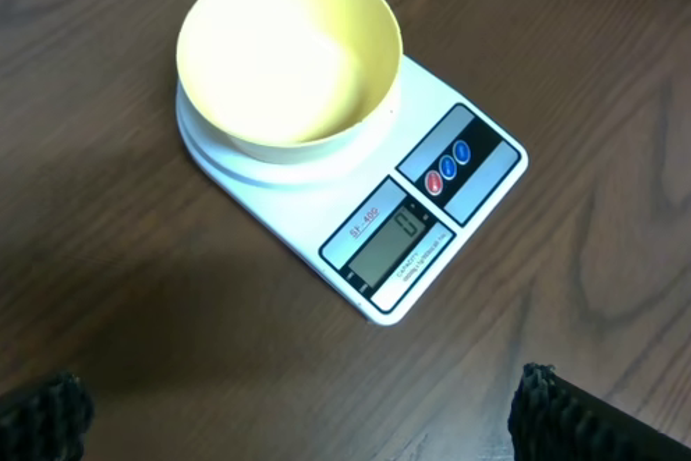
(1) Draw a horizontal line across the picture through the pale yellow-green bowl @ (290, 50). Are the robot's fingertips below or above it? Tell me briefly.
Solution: The robot's fingertips appear below the pale yellow-green bowl @ (290, 50) in the picture.
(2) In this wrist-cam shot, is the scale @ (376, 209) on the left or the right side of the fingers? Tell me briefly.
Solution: Right, I think.
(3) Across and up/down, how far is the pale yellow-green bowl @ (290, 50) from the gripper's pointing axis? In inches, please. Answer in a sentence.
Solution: Move the gripper 0.3 in to the left and 2.1 in up.
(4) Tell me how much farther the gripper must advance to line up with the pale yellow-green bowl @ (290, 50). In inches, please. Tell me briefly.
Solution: Approx. 9.3 in.
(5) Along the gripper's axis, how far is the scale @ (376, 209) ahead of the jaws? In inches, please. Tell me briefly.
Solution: Something like 7.2 in.
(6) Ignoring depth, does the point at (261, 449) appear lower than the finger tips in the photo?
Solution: Yes.
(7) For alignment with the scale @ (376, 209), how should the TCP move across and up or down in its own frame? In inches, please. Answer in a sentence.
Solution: Move the gripper 1.7 in to the right and 1.3 in down.
